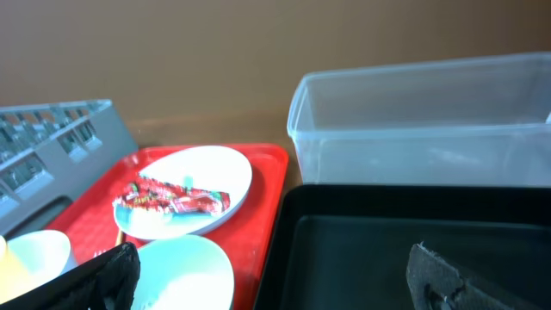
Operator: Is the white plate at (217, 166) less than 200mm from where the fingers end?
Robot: No.
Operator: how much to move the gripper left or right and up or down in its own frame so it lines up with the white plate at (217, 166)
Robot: Left: 85mm, then down: 120mm.
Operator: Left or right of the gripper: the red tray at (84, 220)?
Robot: left
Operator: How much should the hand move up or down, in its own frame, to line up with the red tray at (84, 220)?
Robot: Down: 169mm.
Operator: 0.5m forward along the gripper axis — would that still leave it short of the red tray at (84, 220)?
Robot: No.
